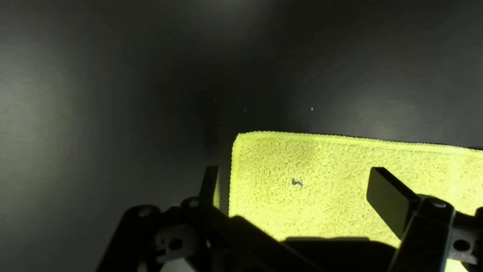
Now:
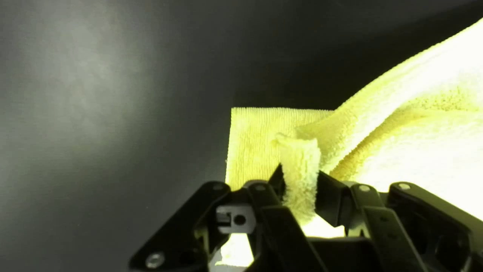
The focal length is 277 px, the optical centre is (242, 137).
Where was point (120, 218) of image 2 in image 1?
out of view
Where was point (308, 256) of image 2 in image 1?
on the gripper
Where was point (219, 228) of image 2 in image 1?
on the gripper
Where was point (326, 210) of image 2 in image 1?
on the gripper
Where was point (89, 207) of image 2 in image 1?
out of view
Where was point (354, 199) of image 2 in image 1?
on the gripper
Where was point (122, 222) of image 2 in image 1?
out of view
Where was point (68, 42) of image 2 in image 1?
out of view
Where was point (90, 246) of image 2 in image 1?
out of view
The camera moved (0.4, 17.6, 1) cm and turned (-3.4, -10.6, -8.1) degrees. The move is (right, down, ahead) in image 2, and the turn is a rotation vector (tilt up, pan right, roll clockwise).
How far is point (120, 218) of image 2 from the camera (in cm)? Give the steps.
In image 1: out of view, so can't triangulate
Depth by eye ≈ 26.5 cm
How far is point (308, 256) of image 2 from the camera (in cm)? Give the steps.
In image 1: it moves with the camera, so can't triangulate
Depth by eye ≈ 7.8 cm
